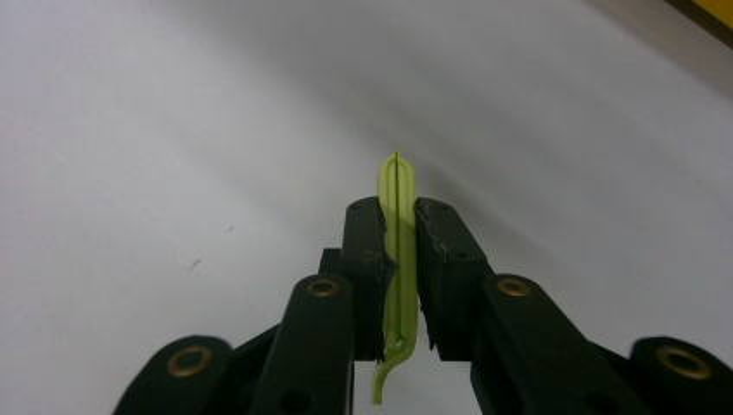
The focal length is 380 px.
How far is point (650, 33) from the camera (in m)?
0.156
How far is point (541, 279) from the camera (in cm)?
15.0
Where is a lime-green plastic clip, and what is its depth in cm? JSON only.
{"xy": [395, 170], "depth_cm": 9.0}
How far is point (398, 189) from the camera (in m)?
0.088
